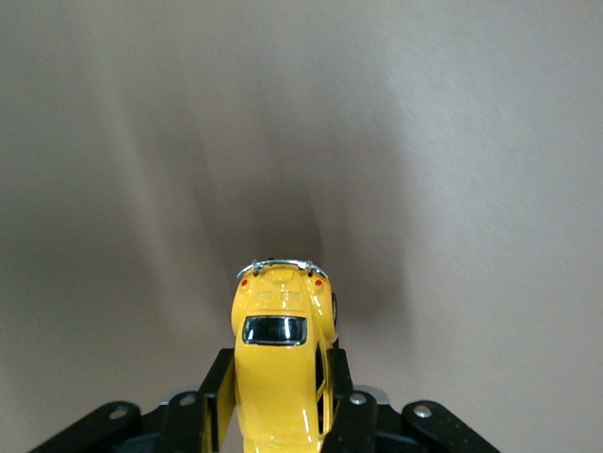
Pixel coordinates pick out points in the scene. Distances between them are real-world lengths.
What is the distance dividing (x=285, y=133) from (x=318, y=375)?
109 mm

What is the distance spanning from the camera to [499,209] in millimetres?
166

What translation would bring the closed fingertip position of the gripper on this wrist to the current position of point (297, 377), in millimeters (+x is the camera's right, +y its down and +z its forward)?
(8, -5, -24)

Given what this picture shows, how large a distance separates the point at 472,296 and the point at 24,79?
252 mm

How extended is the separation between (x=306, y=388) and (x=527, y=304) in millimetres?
114

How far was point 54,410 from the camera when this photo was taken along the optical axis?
0.767 feet

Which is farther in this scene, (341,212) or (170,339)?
(170,339)

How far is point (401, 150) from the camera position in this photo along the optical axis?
167 mm

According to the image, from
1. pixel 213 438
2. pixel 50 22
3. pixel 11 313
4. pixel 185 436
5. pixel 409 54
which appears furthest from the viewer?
pixel 11 313

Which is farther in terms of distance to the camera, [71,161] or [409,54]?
[71,161]

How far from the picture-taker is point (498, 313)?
177mm

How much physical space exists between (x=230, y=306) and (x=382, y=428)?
11.1cm

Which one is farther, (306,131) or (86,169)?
(86,169)

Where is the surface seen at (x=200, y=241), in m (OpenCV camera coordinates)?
(-0.055, 0.006, 0.192)

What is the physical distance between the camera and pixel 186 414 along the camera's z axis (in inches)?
4.25

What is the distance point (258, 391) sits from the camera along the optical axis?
143 mm

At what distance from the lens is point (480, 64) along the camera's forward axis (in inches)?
6.09

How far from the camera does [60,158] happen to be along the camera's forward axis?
194mm

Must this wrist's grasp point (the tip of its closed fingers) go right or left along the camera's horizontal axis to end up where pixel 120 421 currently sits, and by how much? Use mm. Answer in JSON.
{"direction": "left", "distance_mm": 43}

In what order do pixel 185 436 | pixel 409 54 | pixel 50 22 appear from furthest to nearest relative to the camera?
pixel 50 22 > pixel 409 54 > pixel 185 436

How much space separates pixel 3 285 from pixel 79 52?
0.477ft

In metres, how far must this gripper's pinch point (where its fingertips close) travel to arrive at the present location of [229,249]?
0.065

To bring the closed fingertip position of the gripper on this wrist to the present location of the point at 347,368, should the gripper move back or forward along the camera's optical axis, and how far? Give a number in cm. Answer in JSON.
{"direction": "back", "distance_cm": 2.4}

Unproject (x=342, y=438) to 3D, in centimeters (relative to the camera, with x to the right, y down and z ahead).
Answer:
(0.9, 5.2, 9.0)

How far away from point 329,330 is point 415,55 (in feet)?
0.407

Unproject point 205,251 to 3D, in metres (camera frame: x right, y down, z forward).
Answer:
(-0.052, 0.011, 0.193)

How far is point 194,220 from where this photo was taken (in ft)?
0.623
